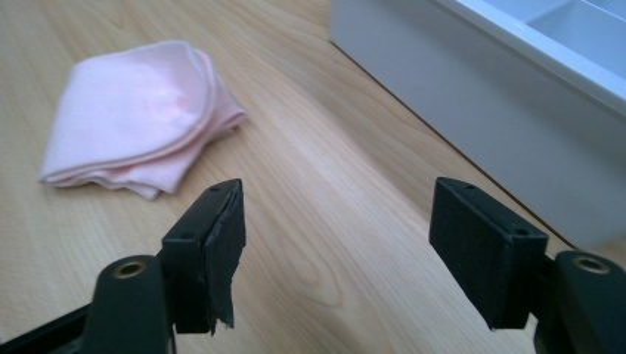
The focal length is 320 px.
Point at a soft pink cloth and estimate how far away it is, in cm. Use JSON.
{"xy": [148, 105], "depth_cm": 17.9}
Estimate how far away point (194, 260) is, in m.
0.064
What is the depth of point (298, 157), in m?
0.190
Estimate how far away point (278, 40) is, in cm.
25.1
